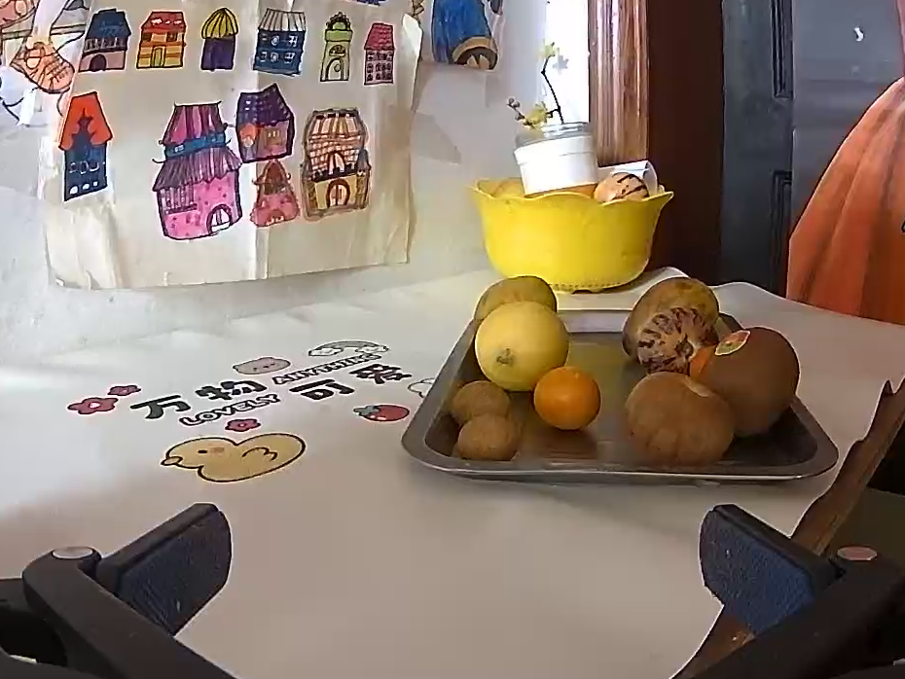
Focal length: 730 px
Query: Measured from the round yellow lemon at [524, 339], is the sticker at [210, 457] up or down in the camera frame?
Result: Down.
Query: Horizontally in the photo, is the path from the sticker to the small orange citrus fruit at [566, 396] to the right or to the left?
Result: Right.
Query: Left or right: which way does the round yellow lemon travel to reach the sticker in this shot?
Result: Left.
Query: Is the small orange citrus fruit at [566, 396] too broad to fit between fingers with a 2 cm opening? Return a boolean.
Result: True
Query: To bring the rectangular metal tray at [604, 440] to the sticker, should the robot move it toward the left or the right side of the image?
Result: Left.
